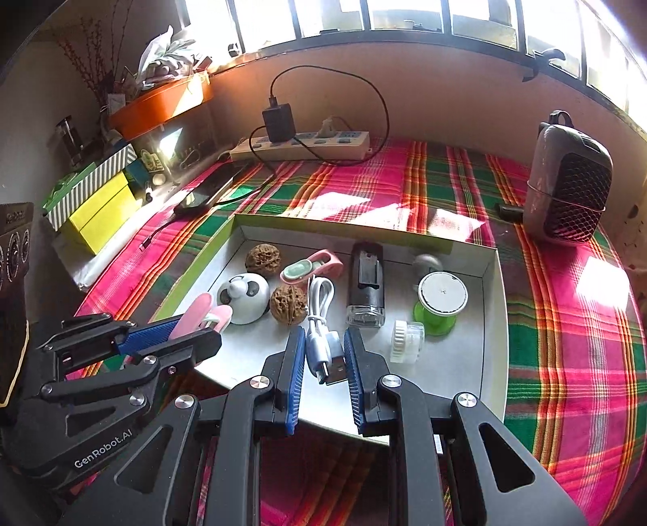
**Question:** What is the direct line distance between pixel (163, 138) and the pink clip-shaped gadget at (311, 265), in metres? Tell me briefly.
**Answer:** Straight line: 0.465 m.

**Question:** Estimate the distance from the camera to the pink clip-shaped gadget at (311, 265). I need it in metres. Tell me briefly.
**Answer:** 0.188 m, roughly.

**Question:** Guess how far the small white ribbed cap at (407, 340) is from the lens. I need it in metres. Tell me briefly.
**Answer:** Looks like 0.134 m.

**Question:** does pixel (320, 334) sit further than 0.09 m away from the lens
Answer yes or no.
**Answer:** yes

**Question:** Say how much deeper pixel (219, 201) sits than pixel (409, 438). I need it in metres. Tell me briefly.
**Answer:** 0.279 m.

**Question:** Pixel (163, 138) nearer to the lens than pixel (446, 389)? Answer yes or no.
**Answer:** no

